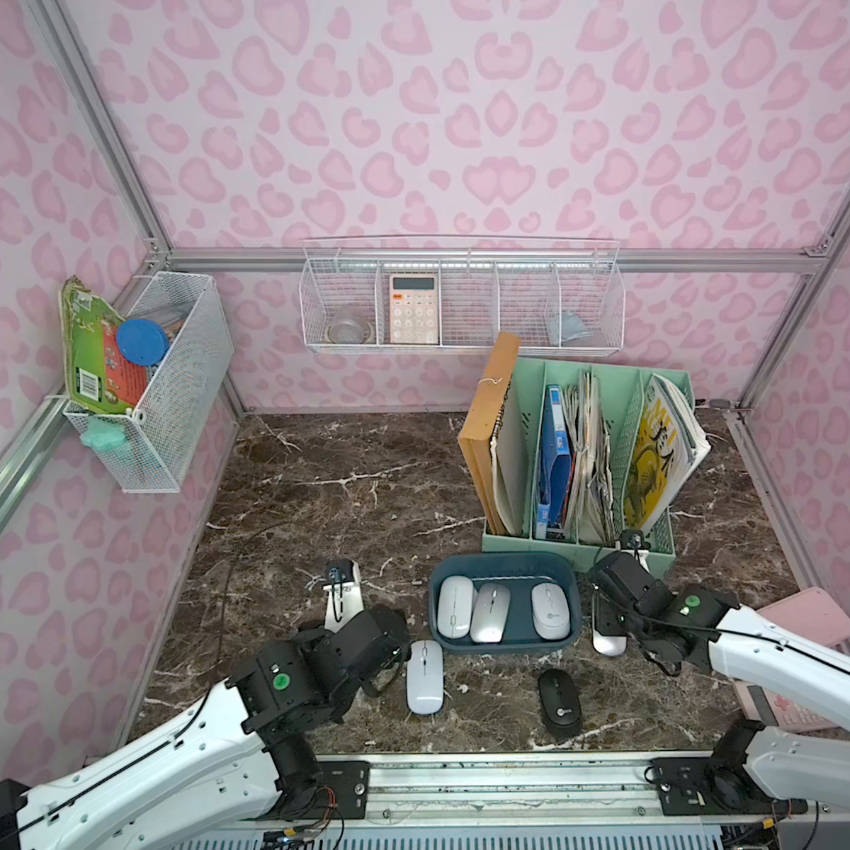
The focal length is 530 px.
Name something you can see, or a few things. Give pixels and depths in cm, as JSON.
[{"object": "black computer mouse", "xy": [560, 707], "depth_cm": 79.7}, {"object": "blue folder", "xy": [554, 465], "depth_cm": 86.9}, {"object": "blue round lid", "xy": [142, 342], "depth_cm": 76.1}, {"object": "white mesh side basket", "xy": [152, 446], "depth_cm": 73.7}, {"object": "pink calculator", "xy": [414, 307], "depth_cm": 95.9}, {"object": "brown cardboard notebook", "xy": [475, 444], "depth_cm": 74.3}]
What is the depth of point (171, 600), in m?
0.99
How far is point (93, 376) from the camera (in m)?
0.70
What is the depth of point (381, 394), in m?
1.25
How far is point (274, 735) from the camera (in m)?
0.50
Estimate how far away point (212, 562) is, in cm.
99.0
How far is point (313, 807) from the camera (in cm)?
72.6
